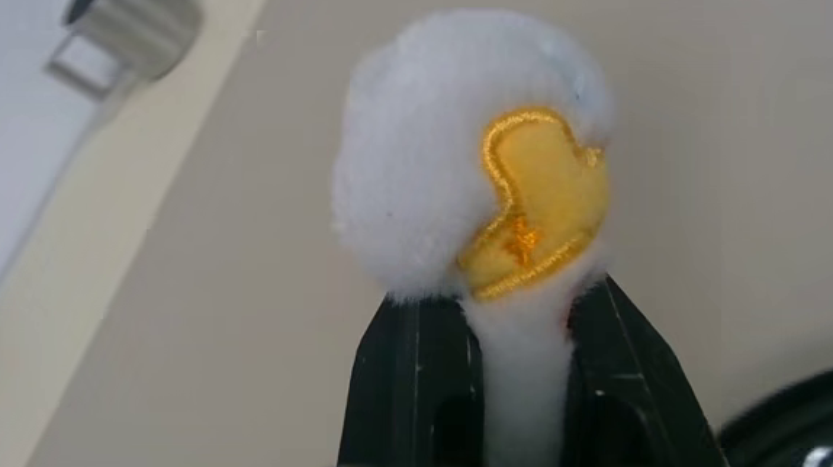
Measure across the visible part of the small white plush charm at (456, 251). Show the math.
Real span: about 3.2 cm
Edges: (343, 242), (602, 263)
Span in the image = sqrt((602 - 343)^2 + (263 - 242)^2) = 260 px
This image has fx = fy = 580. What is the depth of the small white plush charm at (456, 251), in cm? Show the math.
Depth = focal length * real span / span in the image = 580 * 3.2 / 260 = 7.1 cm
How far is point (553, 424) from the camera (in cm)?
6.7
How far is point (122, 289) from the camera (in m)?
0.360
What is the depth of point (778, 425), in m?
0.124
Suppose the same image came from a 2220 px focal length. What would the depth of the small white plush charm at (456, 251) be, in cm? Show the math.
Depth = focal length * real span / span in the image = 2220 * 3.2 / 260 = 27.3 cm
